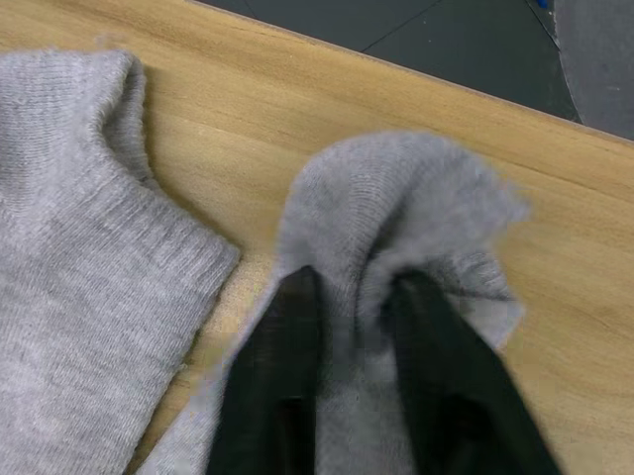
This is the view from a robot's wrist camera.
Prompt: Depth ordering question: the point at (588, 300) in front of the point at (343, 294) relative to the camera? Return a boolean.
Response: False

Prompt: Depth ordering question: the point at (206, 60) in front of the grey sock at pixel (395, 199) relative to the camera? Return a boolean.
Response: False

Prompt: Give me the range from the camera to the point at (160, 201).
Response: Roughly 4.0 in.

Prompt: What's the range from the camera to the point at (84, 96)?
Response: Roughly 4.1 in.

Prompt: If I'm looking through this camera, how far away is the point at (97, 178)?
Response: Roughly 3.8 in.

Prompt: What is the true 3D distance from the point at (343, 294) to the grey sock at pixel (395, 199)?
Response: Roughly 1.0 in.

Prompt: how far is the point at (97, 178) from the point at (20, 227) in real life
Response: Roughly 1.0 in.

